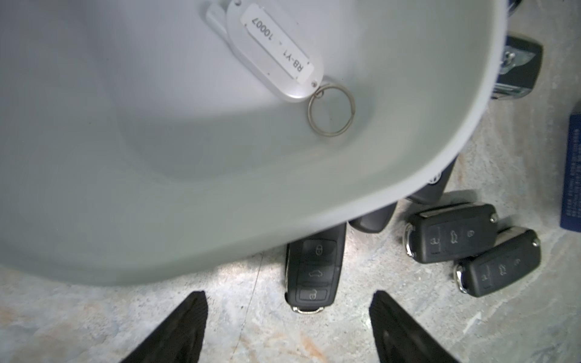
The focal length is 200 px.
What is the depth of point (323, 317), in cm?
14.4
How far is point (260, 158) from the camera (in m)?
0.12
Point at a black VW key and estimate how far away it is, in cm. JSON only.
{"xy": [315, 253], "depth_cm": 11.9}
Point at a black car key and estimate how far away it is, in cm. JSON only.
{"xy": [452, 232], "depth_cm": 13.4}
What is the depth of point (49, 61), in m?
0.10
